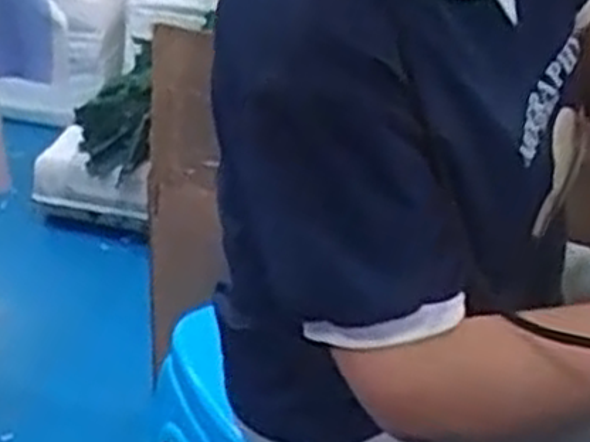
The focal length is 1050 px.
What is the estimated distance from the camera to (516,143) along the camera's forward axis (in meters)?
0.706

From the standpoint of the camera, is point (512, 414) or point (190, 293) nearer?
point (512, 414)

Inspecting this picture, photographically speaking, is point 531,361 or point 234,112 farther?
point 234,112

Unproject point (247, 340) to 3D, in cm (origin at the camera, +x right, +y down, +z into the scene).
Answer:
(-3.9, 9.7, 84.9)

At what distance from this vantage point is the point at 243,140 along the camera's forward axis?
66.7cm

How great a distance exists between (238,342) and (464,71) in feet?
1.026

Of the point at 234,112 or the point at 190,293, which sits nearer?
the point at 234,112

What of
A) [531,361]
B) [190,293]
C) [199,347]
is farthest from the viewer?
[190,293]

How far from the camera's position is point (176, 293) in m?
1.444

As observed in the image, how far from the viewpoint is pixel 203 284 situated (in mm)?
1409

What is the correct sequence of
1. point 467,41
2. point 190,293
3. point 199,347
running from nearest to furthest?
point 467,41 < point 199,347 < point 190,293

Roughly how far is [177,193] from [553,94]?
695mm

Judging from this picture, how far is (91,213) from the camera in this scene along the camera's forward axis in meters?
2.162

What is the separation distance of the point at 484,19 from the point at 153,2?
5.578 ft

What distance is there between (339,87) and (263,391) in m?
0.344

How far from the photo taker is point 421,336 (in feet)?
1.993

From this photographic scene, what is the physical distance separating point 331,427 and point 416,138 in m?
0.289

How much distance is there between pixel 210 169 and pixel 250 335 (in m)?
0.501

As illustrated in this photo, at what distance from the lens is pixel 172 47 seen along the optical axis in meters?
1.278

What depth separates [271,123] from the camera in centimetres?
62.4

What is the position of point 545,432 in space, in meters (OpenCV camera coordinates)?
(0.187, 0.159, 0.809)

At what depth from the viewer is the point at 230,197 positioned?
737 mm

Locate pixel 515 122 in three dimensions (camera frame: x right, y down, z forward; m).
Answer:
(0.149, -0.067, 0.722)
